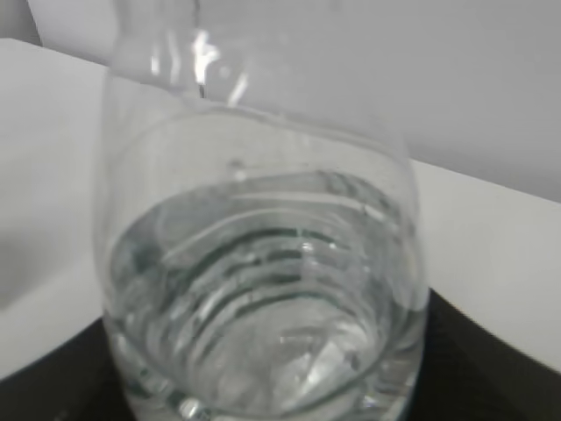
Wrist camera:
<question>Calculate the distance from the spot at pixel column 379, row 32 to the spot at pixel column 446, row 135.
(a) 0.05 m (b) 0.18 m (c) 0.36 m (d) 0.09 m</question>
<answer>d</answer>
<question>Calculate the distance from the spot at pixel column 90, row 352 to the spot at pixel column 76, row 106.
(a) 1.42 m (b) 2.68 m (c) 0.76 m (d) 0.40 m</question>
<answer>d</answer>
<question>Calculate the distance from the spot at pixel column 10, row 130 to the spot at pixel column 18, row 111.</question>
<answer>0.04 m</answer>
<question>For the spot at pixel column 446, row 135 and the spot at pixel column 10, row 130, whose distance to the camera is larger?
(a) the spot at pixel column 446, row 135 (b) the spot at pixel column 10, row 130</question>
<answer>b</answer>
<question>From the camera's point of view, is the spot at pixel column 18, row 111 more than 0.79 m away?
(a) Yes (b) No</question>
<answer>b</answer>
